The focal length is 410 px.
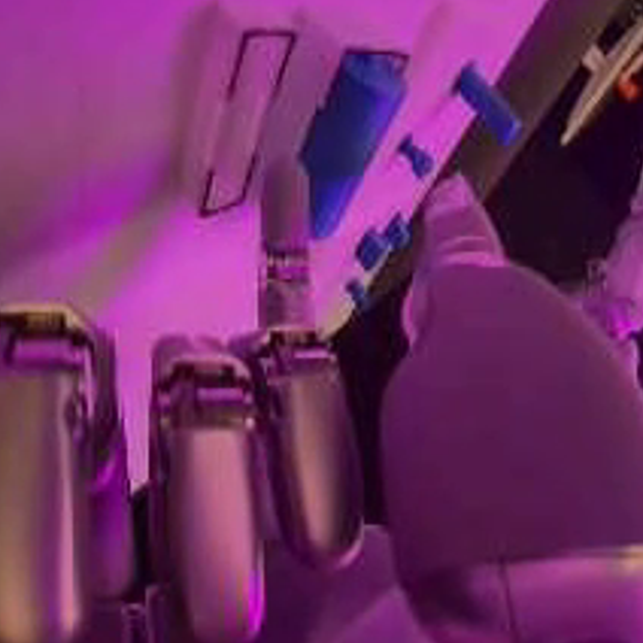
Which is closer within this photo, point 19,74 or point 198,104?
point 19,74

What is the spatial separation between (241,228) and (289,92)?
0.068 meters

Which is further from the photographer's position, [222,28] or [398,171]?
[398,171]

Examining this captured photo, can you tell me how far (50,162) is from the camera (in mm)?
87

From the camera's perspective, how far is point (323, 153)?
5.36 inches

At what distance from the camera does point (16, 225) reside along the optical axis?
0.090 m

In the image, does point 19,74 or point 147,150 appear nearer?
point 19,74

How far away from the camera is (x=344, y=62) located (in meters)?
0.114

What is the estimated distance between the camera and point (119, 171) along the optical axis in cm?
10.6

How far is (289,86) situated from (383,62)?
0.036 m

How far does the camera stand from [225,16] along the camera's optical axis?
3.60 inches

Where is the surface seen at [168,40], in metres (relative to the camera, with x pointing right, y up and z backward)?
(-0.040, 0.056, -0.089)

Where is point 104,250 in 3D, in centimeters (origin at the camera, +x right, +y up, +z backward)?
(-7.1, 1.8, -12.2)

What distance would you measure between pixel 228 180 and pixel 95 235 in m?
0.045

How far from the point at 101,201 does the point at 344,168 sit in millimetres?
81

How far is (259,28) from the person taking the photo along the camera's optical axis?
9.3 cm

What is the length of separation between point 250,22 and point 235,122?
1.00 inches

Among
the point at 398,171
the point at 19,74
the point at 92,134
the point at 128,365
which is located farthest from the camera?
the point at 398,171

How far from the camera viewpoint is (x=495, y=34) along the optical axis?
0.739 ft

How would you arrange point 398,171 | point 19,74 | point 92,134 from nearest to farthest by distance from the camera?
point 19,74
point 92,134
point 398,171

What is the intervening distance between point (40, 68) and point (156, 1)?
0.096 ft

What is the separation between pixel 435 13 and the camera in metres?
0.162

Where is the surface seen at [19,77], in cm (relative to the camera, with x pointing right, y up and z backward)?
(-6.5, 4.0, -6.7)
